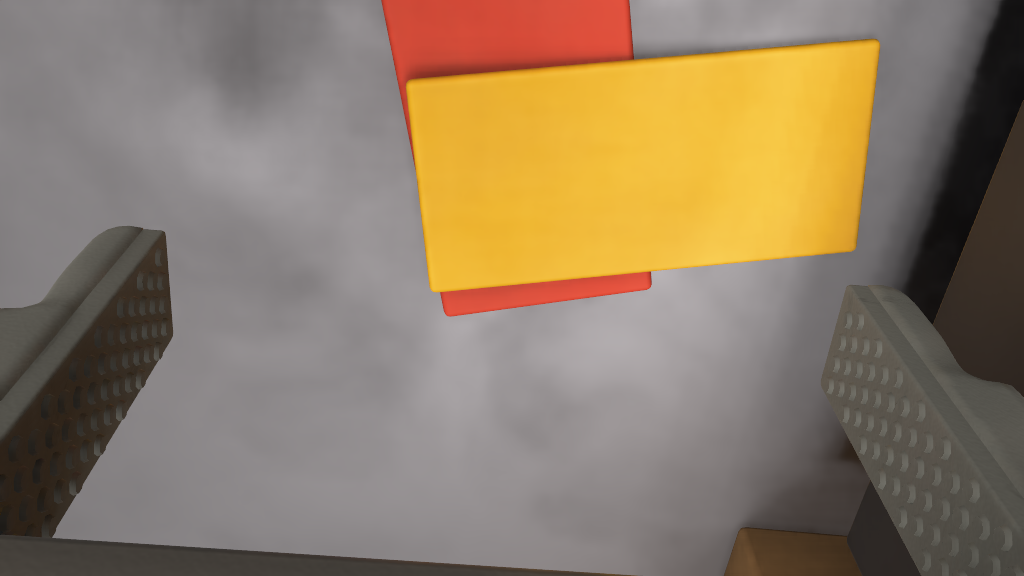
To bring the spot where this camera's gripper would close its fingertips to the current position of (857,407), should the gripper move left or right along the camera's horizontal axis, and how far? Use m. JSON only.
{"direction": "right", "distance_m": 0.055}

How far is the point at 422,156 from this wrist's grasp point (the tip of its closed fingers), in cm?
5.7

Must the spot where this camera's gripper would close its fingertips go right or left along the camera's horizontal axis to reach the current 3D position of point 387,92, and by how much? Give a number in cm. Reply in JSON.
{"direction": "left", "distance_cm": 2.6}

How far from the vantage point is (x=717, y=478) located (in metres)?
0.264

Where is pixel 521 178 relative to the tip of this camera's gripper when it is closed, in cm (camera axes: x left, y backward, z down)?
(-0.3, -4.8, -2.7)

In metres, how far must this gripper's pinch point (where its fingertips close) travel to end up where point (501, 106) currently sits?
0.058

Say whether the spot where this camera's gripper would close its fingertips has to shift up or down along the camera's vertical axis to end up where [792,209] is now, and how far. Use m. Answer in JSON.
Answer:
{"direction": "up", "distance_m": 0.021}

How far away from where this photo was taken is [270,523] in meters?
0.267

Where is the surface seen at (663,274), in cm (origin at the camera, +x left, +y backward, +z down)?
(-3.6, -23.3, -0.3)

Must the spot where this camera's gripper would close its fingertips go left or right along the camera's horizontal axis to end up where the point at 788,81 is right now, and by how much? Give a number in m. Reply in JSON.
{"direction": "right", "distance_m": 0.059}

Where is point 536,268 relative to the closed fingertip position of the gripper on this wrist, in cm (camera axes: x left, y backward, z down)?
(-0.6, -5.9, -0.8)

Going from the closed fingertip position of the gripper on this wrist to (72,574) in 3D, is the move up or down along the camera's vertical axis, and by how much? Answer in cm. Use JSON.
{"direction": "down", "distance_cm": 1.7}

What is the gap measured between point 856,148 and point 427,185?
0.310ft

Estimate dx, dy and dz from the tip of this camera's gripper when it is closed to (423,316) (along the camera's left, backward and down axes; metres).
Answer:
(0.020, -0.073, 0.003)

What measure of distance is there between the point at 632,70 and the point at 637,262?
4.5 cm

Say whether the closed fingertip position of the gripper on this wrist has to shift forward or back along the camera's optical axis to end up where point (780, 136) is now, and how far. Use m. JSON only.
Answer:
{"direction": "forward", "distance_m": 0.049}

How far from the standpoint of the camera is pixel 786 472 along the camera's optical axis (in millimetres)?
264

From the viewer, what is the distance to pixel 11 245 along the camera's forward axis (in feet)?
0.736

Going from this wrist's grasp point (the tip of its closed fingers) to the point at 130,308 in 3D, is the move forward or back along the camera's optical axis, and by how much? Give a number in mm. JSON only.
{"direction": "back", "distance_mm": 22}

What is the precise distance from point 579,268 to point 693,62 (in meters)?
0.052
